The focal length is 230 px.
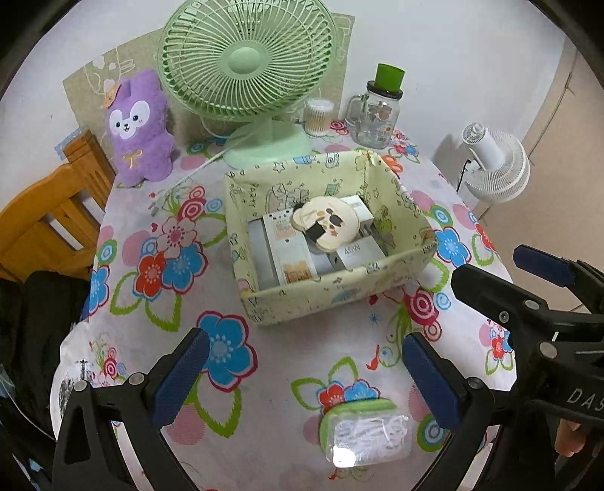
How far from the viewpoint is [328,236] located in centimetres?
26.4

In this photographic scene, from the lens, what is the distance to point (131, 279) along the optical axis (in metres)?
0.27

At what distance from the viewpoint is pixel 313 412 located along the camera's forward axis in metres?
0.21

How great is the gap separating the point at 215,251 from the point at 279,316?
0.14 metres

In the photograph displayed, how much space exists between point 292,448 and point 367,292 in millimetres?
194

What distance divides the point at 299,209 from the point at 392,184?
11.8 cm

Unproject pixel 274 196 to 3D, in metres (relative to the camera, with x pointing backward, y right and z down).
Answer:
(-0.277, -0.037, -0.082)

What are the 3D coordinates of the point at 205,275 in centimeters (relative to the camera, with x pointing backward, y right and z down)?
(-28.1, -12.7, 1.5)

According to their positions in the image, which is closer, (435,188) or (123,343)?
(123,343)

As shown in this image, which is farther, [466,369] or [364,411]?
[466,369]

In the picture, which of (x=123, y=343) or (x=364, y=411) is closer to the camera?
(x=364, y=411)

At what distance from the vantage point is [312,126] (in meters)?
0.43

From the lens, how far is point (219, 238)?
0.31 meters

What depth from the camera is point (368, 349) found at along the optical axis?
0.817 feet

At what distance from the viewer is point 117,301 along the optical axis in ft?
0.82

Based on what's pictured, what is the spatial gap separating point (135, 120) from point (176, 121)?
121mm

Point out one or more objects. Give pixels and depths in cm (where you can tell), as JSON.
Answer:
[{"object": "wooden chair", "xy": [49, 219]}, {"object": "purple plush rabbit", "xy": [138, 128], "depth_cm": 27.0}, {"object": "green desk fan", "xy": [249, 64]}, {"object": "pale yellow fabric storage box", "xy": [400, 264], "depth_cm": 19.9}]

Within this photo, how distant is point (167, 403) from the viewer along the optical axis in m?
0.06
